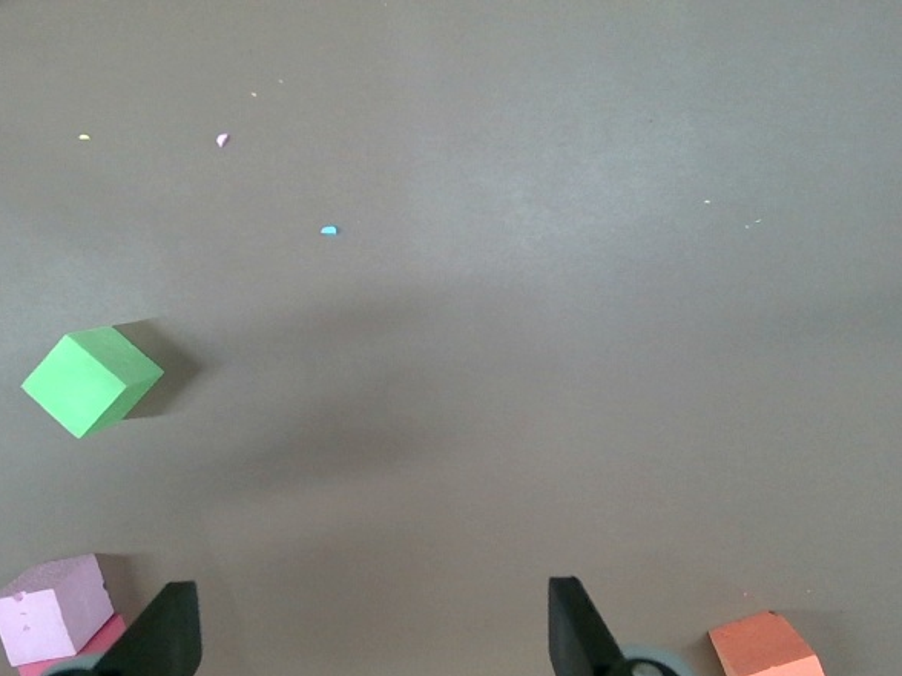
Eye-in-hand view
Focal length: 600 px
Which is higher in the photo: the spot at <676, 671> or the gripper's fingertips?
the gripper's fingertips
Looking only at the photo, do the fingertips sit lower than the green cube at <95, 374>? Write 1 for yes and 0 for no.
1
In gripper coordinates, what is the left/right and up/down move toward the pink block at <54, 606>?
left: 280 millimetres, down: 168 millimetres
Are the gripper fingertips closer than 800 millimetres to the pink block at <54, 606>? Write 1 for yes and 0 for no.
1
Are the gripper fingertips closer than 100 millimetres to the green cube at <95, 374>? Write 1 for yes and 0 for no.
0
